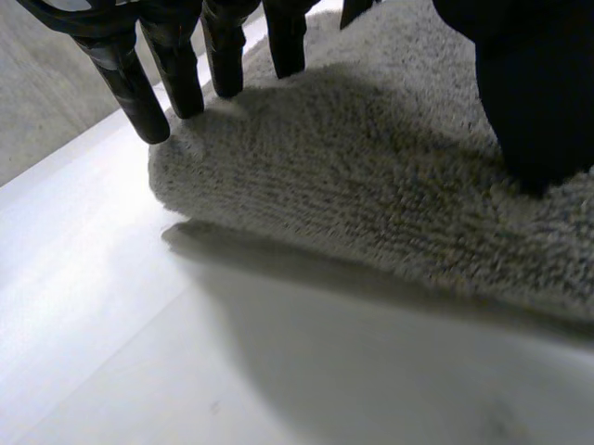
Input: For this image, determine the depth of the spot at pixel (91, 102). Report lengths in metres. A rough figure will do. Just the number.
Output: 0.58
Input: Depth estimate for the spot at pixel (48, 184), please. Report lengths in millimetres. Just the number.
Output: 410
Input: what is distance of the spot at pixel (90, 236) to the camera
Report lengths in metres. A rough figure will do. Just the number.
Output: 0.25
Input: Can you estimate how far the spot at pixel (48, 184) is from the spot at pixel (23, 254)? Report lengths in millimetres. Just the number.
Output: 169
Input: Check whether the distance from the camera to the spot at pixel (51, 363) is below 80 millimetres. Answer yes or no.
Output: no
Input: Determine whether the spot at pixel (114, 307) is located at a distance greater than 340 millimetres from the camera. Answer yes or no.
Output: no
